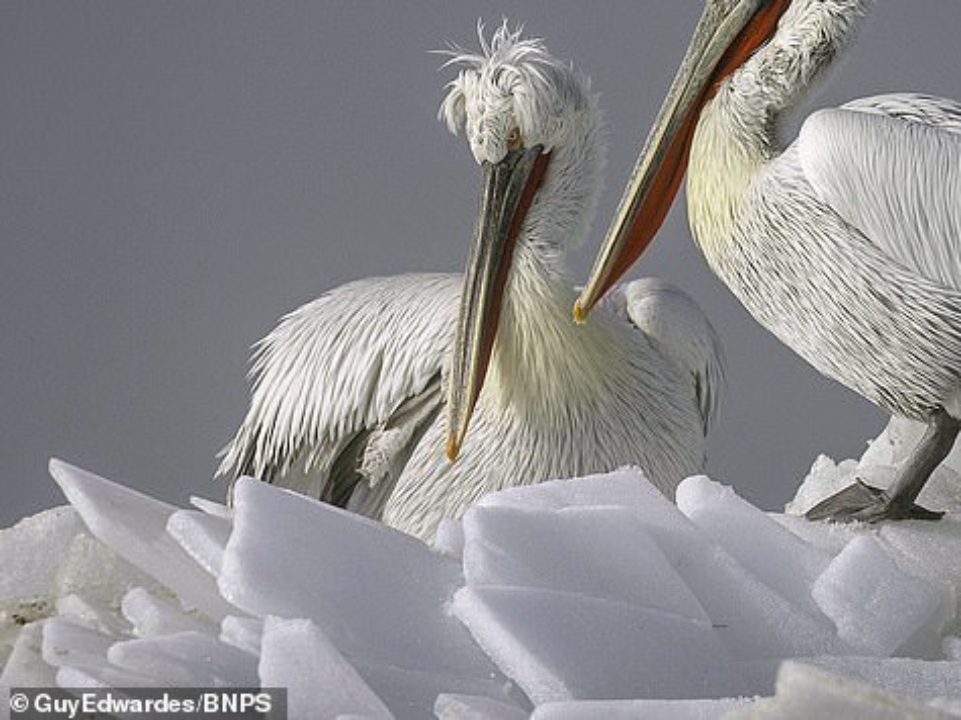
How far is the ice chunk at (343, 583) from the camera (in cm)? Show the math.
Endpoints: (219, 569), (503, 682)
Real span: about 32.4 cm
Span in pixels = sqrt((503 - 219)^2 + (682 - 569)^2) = 306 px
Focal length: about 17800 px
Distance = focal length * real span / span in pixels = 17800 * 32.4 / 306 = 1884.7 cm
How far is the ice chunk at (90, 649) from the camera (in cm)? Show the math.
Endpoints: (54, 676), (154, 682)
Real span: about 10.5 cm
Span in pixels = sqrt((154 - 54)^2 + (682 - 676)^2) = 100 px
Distance = focal length * real span / span in pixels = 17800 * 10.5 / 100 = 1869.0 cm
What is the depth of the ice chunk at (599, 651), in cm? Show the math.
Endpoints: (479, 647), (742, 668)
Real span: about 28.0 cm
Span in pixels = sqrt((742 - 479)^2 + (668 - 647)^2) = 264 px
Distance = focal length * real span / span in pixels = 17800 * 28.0 / 264 = 1887.9 cm
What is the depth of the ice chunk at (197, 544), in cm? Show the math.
Endpoints: (165, 527), (225, 552)
Real span: about 6.9 cm
Span in pixels = sqrt((225 - 165)^2 + (552 - 527)^2) = 65 px
Distance = focal length * real span / span in pixels = 17800 * 6.9 / 65 = 1889.5 cm
